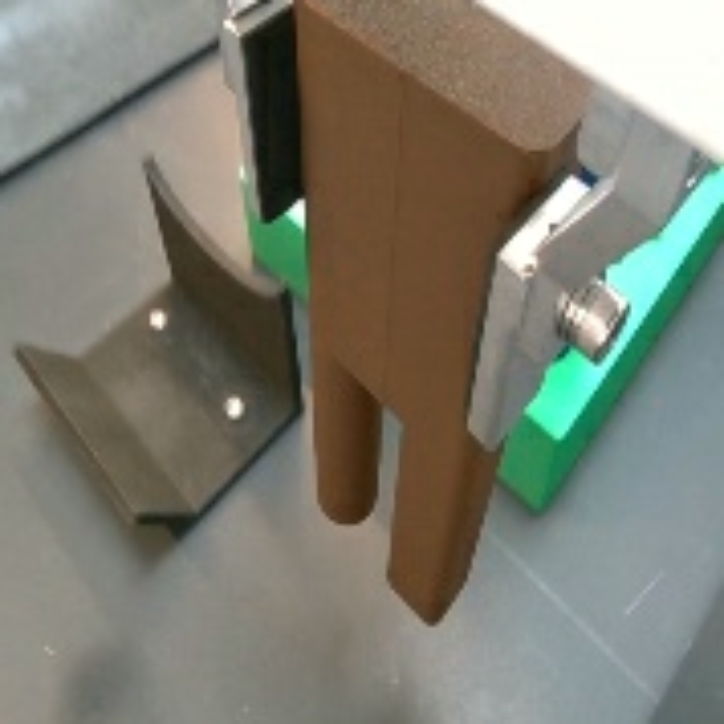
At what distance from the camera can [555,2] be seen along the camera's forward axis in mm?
79

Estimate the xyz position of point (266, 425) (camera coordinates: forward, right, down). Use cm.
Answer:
(35.2, -5.3, 2.7)

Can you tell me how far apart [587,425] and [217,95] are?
36.7cm

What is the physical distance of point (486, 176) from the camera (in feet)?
0.407

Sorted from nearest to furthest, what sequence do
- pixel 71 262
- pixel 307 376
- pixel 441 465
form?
pixel 441 465 < pixel 307 376 < pixel 71 262

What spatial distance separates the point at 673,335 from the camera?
15.23 inches

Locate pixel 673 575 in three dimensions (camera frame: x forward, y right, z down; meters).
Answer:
(0.308, 0.153, 0.079)

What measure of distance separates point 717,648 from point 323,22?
25.6 cm

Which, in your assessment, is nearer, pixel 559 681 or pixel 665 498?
pixel 559 681

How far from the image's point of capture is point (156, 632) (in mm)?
300

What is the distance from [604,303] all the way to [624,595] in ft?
0.736

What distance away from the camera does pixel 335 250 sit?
0.562 feet

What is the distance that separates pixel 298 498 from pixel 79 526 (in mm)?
117

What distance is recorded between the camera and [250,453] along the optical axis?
0.343 meters

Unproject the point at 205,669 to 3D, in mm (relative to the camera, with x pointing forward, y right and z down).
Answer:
(290, -73, 108)

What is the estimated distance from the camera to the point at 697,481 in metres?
0.335

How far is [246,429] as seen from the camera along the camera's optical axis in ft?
1.154

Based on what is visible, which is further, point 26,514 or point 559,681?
point 26,514

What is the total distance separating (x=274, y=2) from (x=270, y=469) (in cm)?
22.9

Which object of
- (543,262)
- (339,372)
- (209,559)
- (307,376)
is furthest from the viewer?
(307,376)

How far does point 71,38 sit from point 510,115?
1.619ft

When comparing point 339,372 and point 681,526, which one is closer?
point 339,372

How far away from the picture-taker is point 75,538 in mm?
327
